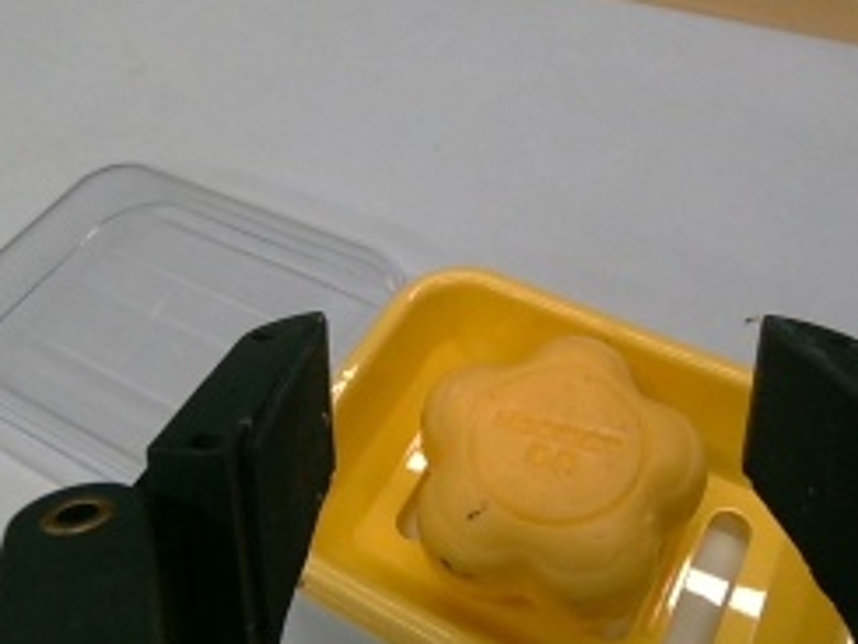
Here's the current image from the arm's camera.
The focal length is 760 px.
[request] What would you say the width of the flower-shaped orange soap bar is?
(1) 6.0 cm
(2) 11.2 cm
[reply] 1
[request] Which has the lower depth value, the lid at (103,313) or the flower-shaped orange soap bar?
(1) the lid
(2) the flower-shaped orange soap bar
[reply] 2
